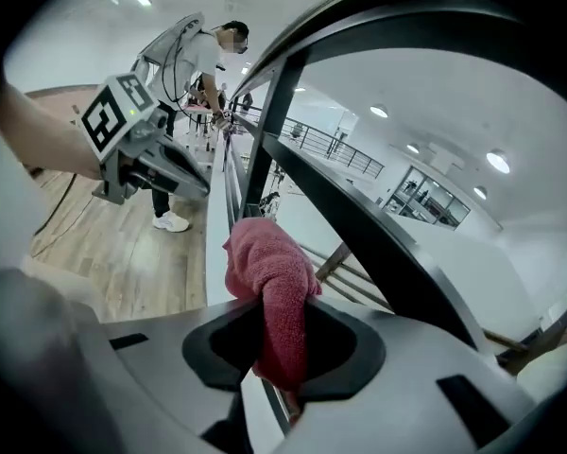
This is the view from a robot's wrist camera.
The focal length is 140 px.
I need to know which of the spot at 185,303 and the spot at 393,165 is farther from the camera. The spot at 393,165.
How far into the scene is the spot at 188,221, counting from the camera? 107 centimeters.
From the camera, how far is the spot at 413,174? 542 centimeters.
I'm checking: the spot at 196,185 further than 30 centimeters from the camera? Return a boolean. False
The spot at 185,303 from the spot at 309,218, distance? 231 centimeters.
